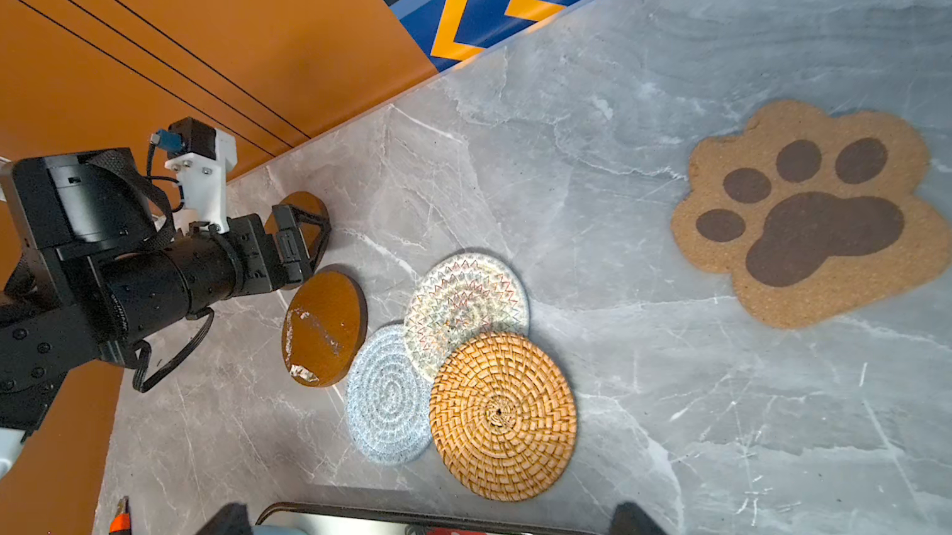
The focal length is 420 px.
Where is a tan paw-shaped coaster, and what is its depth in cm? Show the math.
Position in the image: (800, 212)
Edge pixels: (769, 103), (842, 312)
Size in pixels = sqrt((842 - 769)**2 + (312 - 103)**2) = 221 px
Actual size ~ 12.2 cm
Depth = focal length * actual size / size in pixels = 420 * 12.2 / 221 = 23.2 cm
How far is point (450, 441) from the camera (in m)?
0.314
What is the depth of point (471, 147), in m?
0.384
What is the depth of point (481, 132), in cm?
38.3
